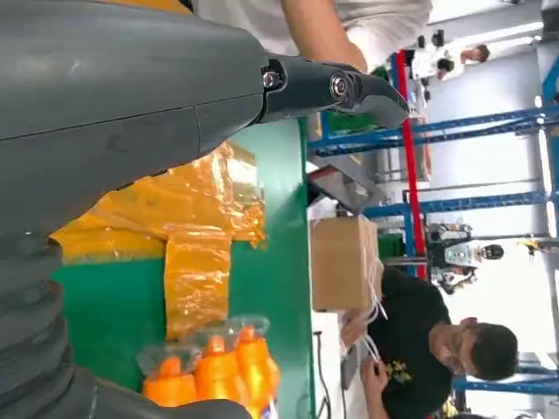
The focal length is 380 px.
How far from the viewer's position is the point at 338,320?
0.864 metres

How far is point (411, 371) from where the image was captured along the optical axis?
1106 mm

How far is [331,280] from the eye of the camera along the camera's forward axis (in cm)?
77.8

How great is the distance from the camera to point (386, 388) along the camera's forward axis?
1.129 metres

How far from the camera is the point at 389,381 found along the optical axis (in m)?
1.130

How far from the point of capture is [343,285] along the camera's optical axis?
0.771 metres

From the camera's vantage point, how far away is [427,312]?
1143 millimetres

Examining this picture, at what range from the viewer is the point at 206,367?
0.410 m

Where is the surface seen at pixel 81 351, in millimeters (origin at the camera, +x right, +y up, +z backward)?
(-166, -120, -330)

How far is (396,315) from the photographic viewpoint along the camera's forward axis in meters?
1.164
